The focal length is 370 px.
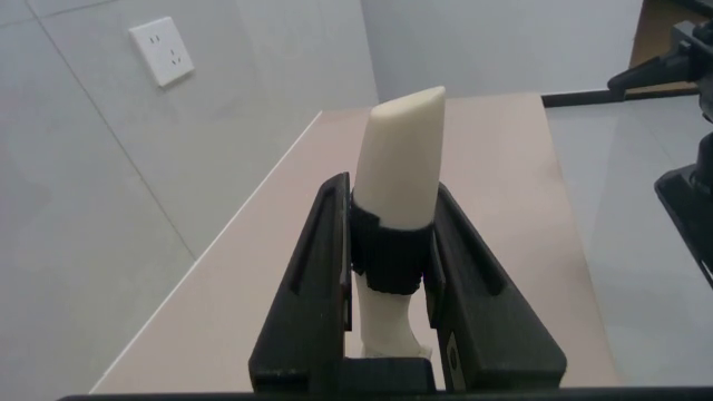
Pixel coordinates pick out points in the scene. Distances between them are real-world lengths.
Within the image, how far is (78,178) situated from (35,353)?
0.209m

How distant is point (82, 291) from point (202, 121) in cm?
32.8

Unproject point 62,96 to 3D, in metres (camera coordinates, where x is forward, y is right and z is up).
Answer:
(0.436, -0.350, 0.131)

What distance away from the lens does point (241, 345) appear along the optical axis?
491 mm

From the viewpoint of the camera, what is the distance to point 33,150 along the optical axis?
410 millimetres

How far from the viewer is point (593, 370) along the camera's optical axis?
37.4 centimetres

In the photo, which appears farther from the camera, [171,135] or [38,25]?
[171,135]

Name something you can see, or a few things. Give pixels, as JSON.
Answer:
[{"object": "white handle", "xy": [403, 167]}]

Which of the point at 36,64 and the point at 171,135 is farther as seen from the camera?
the point at 171,135

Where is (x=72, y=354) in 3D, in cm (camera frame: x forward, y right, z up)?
(45.6, -35.3, -18.8)

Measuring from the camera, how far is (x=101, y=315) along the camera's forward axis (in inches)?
19.29

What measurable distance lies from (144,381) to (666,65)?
0.743 metres

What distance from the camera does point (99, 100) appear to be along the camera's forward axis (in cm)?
47.6

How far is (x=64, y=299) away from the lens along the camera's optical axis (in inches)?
17.48

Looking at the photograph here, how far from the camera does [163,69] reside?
0.566 m

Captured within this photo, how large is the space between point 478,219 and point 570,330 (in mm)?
222

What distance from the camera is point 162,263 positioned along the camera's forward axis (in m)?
0.580
